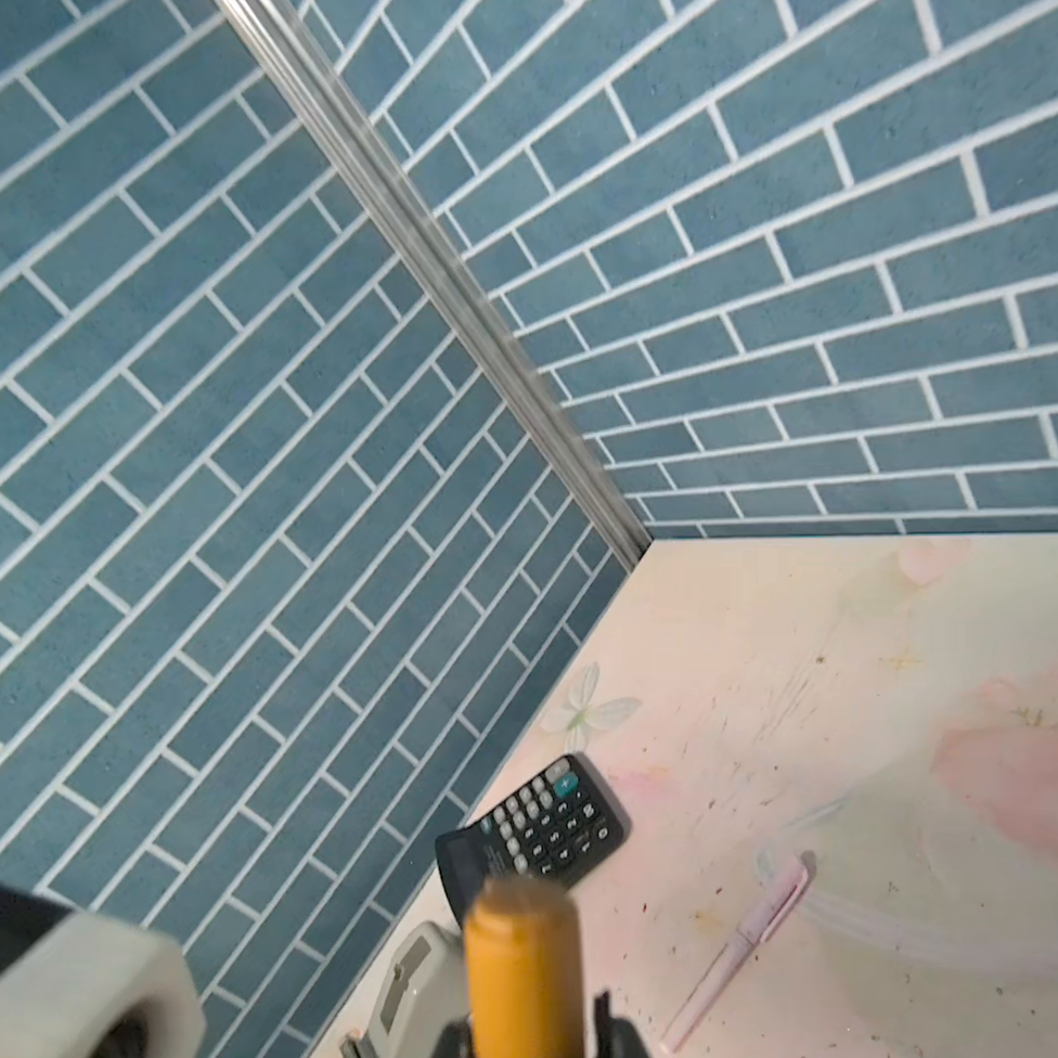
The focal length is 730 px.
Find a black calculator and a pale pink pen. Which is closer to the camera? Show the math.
Black calculator: pixel (534, 833), depth ≈ 60.9 cm
Pale pink pen: pixel (737, 949), depth ≈ 45.3 cm
Comparison: 45.3 < 60.9
Closer to the camera: pale pink pen
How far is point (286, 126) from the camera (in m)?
0.616
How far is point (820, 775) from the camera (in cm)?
50.1
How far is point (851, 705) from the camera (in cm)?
52.2
